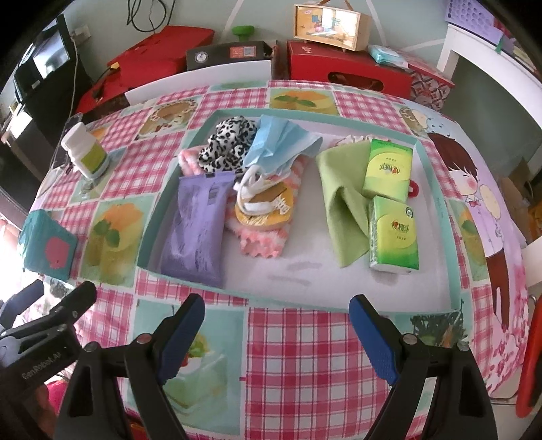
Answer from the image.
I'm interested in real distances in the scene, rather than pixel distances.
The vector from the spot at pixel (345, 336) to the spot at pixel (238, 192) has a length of 6 inches.
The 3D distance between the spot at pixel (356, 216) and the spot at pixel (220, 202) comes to 5 inches.
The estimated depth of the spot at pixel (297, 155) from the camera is 7 inches.
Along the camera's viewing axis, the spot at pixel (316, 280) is 7 inches out.
